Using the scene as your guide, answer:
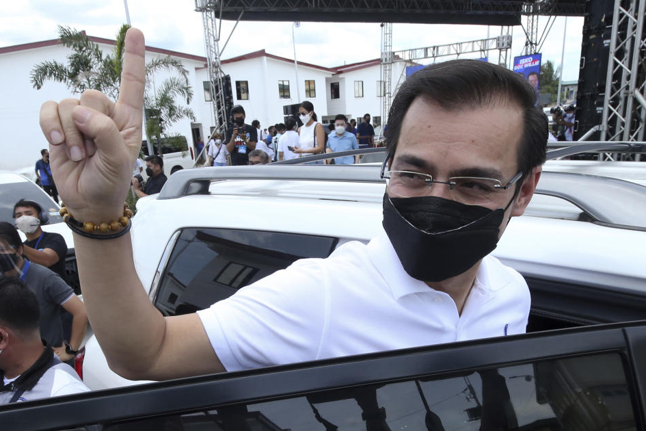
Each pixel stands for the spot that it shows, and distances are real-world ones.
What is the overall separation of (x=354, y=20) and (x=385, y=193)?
48.8ft

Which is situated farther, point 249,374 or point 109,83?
point 109,83

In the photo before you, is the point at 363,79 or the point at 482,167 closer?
the point at 482,167

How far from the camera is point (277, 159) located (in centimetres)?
935

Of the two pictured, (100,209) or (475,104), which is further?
(475,104)

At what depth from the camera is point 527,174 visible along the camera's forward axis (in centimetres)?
116

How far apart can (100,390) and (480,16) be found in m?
17.0

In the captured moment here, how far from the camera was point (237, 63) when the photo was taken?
95.1 feet

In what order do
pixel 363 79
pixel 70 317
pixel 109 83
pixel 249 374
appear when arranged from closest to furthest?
pixel 249 374, pixel 70 317, pixel 109 83, pixel 363 79

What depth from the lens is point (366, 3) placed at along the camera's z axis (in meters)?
13.4

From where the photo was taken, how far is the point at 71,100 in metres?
0.78

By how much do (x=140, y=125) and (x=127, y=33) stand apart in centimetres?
18

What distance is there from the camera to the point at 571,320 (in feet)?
3.93

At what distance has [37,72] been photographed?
13.2m

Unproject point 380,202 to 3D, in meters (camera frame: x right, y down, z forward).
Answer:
(0.23, -0.05, 1.66)

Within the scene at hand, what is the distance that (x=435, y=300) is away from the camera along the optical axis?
1.06 meters

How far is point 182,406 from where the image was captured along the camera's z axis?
0.68 m

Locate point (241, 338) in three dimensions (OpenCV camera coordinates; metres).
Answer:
(-0.18, 0.28, 0.94)

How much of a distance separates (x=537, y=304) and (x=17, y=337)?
222cm

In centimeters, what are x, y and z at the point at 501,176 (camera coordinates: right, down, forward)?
(46, -10, 108)

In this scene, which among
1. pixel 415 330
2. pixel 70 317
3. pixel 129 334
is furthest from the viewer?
pixel 70 317

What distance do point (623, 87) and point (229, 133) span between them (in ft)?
23.4

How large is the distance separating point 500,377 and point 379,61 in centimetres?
3644
